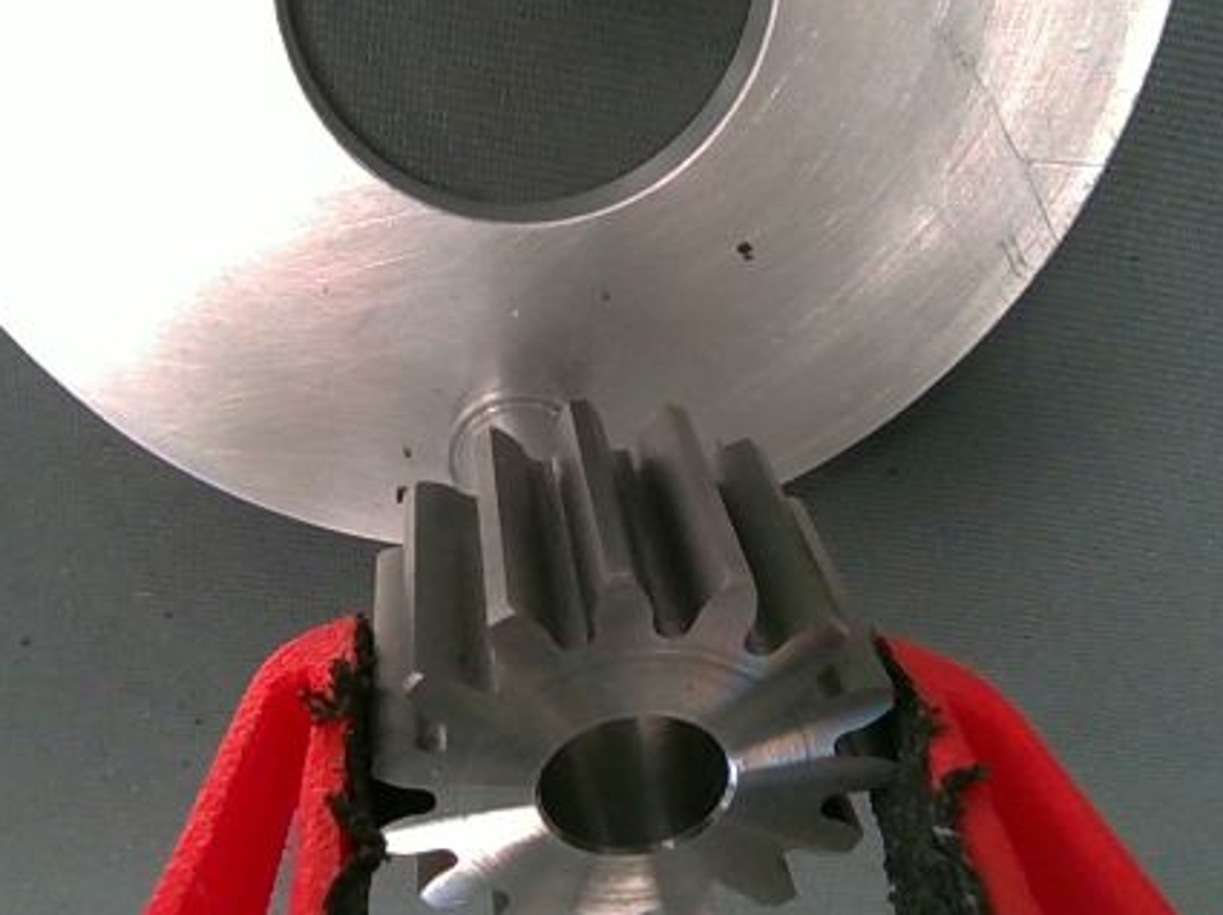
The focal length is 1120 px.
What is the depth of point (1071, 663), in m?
0.17
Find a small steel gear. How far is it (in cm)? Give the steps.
Location: (631, 689)
Opposite edges: (382, 681), (885, 671)
Size in pixels = √((885 − 382)² + (681 − 671)²) = 503 px
Actual size ≈ 3.8 cm
Distance from the camera = focal length × actual size ÷ size in pixels = 1120 × 3.8 ÷ 503 = 8.5 cm
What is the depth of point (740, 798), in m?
0.09
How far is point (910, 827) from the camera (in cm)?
8.2
